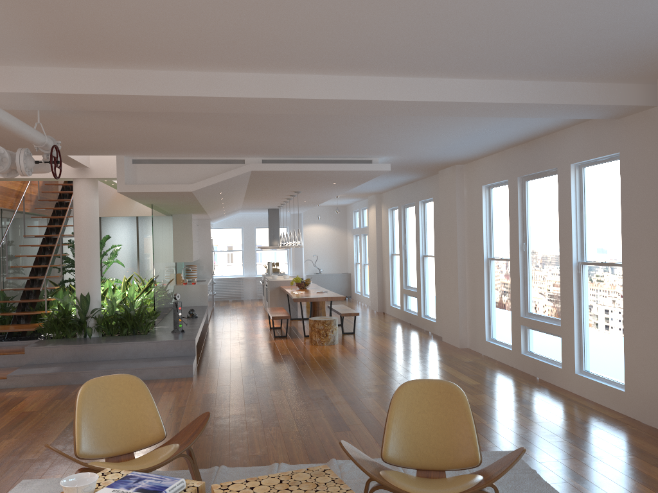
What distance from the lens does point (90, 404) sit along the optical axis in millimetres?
3610

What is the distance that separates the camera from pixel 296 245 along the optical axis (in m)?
10.0

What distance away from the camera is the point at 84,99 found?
13.0 feet

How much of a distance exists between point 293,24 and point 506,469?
2560 millimetres

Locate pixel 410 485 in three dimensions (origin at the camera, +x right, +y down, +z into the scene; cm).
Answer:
(40, 118, 280)

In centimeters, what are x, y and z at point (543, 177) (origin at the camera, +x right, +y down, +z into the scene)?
(242, -78, 641)

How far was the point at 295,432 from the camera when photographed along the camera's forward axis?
4794mm

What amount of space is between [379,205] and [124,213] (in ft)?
18.3

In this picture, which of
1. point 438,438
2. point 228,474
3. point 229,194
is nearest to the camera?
point 438,438

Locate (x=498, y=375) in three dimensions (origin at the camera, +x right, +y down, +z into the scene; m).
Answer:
(1.97, 1.51, 6.63)

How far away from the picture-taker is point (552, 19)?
10.4 ft

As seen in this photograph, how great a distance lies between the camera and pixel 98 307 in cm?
799

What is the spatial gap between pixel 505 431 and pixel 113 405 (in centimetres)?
307

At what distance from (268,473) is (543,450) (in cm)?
204

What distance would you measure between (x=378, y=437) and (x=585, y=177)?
3317 mm

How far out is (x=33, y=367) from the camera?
6977 millimetres

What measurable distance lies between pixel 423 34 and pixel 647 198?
2.63 meters

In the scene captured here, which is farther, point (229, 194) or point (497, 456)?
point (229, 194)

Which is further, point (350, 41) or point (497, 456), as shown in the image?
point (497, 456)

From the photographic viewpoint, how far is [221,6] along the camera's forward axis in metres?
2.89

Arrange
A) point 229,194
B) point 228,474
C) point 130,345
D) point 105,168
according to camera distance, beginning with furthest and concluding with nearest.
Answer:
point 229,194 > point 105,168 > point 130,345 > point 228,474

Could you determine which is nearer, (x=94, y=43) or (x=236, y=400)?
(x=94, y=43)

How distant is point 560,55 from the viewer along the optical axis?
3.80 meters
